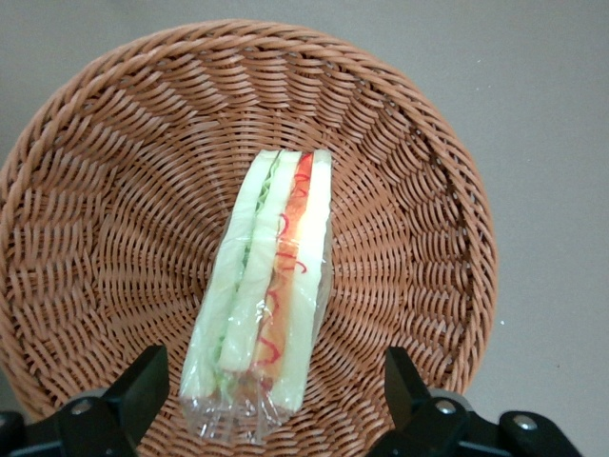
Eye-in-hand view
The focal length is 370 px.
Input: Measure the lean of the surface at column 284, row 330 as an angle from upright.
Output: Around 48 degrees.
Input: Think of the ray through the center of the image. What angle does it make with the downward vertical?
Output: Around 7 degrees.
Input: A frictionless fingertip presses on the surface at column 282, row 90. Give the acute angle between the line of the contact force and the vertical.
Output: Around 63 degrees.
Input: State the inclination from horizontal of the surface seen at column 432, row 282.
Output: Around 69 degrees.
